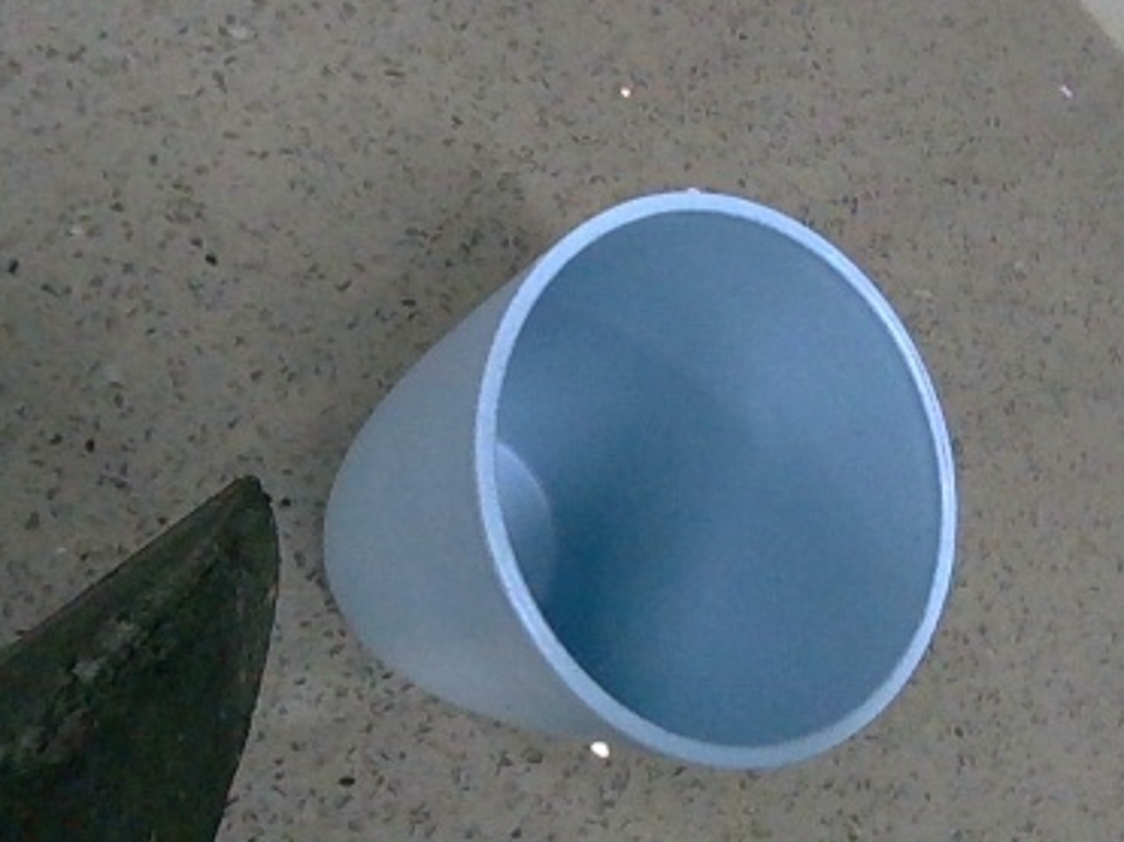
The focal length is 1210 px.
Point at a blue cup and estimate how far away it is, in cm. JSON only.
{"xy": [646, 513], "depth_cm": 23.6}
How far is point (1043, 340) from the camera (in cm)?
37.6
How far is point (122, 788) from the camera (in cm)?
7.8
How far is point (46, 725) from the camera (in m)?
0.071
